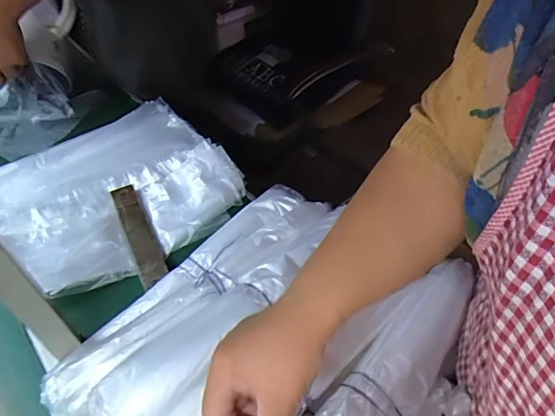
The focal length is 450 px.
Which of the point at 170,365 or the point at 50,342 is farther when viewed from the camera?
the point at 50,342

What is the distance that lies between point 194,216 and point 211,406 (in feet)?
1.337

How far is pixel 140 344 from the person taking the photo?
1.560 feet

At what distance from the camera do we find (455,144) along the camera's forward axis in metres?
0.322

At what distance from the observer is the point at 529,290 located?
23.5 cm

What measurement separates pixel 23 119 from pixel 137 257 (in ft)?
1.519

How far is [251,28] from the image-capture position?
246.0 centimetres

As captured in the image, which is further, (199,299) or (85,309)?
(85,309)

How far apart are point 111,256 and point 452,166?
494mm

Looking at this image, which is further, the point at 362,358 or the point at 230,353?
the point at 362,358

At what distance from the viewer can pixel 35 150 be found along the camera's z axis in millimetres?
852

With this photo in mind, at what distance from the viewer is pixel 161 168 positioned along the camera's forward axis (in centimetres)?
77.6

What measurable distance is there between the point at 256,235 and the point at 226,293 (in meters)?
0.105

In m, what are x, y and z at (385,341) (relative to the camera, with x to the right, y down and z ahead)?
(0.113, 0.139, 0.465)

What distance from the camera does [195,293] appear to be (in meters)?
0.510

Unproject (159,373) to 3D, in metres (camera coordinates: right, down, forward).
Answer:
(-0.115, 0.162, 0.437)

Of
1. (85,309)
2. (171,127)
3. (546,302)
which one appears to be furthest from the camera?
(171,127)

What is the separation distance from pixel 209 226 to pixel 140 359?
27.3cm

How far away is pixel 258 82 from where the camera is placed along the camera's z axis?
135.8cm

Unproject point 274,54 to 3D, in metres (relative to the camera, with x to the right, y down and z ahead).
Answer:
(-0.010, -0.491, 1.425)

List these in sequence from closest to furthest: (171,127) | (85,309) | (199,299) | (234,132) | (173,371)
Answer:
(173,371) → (199,299) → (85,309) → (171,127) → (234,132)

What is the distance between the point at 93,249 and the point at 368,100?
942 millimetres

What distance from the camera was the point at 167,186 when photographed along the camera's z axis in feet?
2.376
